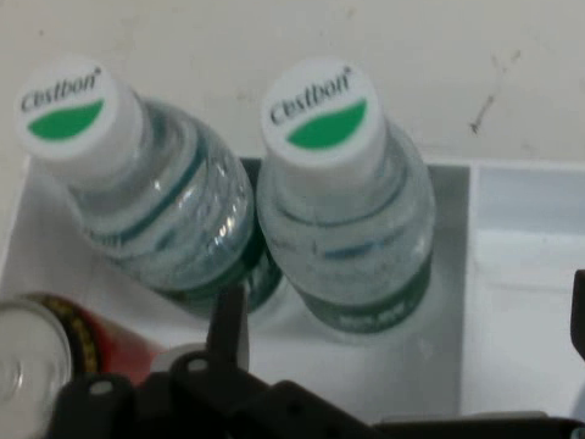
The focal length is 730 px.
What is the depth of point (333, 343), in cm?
36.8
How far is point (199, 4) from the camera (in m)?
0.455
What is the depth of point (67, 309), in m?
0.270
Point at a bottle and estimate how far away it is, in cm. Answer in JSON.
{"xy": [160, 196], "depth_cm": 23.5}
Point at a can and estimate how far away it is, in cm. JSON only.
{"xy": [0, 365], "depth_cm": 25.6}
